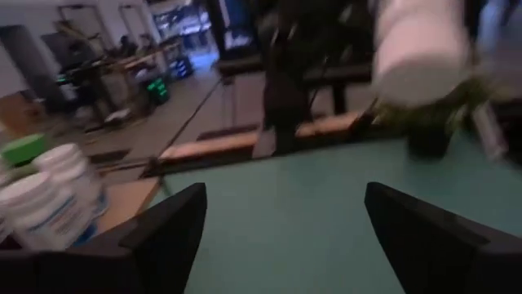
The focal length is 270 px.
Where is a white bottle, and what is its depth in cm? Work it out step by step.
Location: (62, 162)
Endpoints: (50, 150), (107, 200)
Apparent size = √((107 − 50)² + (200 − 150)²) = 76 px
Real size ≈ 8.1 cm
Depth = focal length × real size / apparent size = 270 × 8.1 / 76 = 28.8 cm
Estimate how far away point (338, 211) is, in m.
0.42
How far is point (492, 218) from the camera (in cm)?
35.1
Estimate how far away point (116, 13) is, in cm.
439.6
